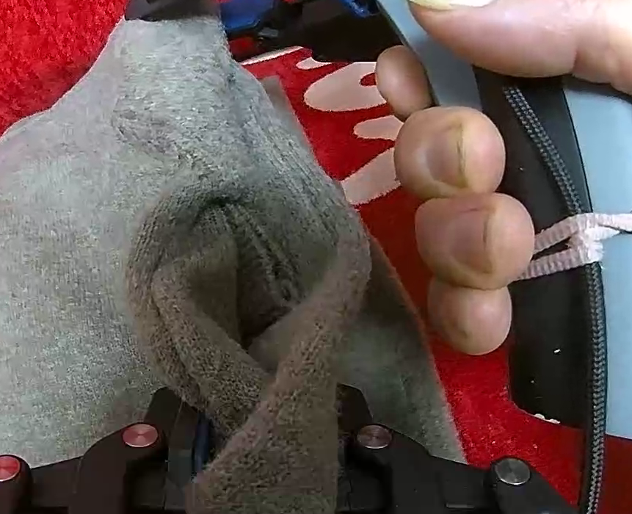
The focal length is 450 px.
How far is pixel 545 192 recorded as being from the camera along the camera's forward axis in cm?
7.7

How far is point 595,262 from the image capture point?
0.069 meters

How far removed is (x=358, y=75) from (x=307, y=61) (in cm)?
4.8

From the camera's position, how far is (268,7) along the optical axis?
0.155 metres

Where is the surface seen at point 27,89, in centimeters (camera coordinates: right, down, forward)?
(-20.4, -12.0, 26.0)

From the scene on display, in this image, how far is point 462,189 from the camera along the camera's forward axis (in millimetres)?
85

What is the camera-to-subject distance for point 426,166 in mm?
89

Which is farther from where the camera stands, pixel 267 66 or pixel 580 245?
pixel 267 66

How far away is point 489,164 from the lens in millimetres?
82

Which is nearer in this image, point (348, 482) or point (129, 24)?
point (348, 482)

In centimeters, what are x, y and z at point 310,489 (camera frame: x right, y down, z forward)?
(0.0, 4.0, 7.2)

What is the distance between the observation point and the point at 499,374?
0.166 m

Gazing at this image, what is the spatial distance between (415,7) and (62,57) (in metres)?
0.275

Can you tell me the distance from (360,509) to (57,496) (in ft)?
0.175

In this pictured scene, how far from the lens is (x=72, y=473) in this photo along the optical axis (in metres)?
0.068

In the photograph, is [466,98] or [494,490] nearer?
[494,490]

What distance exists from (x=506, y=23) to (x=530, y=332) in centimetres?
5.5

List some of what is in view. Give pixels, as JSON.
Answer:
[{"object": "grey knit garment", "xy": [80, 245]}]
